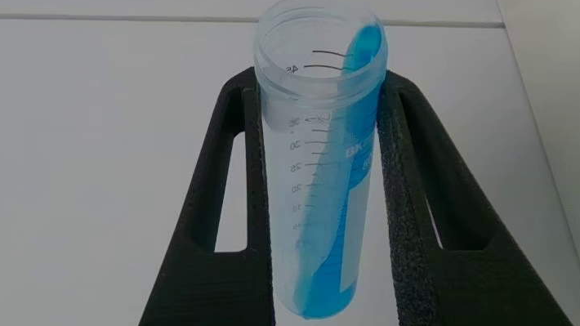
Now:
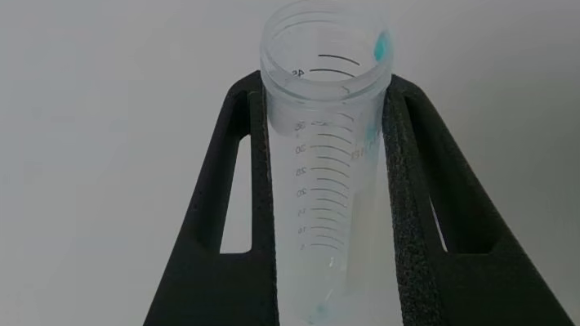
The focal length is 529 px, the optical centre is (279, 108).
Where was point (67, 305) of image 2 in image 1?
out of view
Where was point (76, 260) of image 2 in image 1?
out of view
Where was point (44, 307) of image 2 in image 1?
out of view
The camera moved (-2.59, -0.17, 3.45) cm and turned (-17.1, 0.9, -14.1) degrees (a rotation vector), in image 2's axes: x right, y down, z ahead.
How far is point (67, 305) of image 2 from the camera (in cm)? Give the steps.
Match in image 1: out of view, so can't triangulate
Estimated depth ≈ 27.3 cm
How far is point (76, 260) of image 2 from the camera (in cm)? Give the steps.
Match in image 1: out of view, so can't triangulate
Estimated depth ≈ 27.7 cm
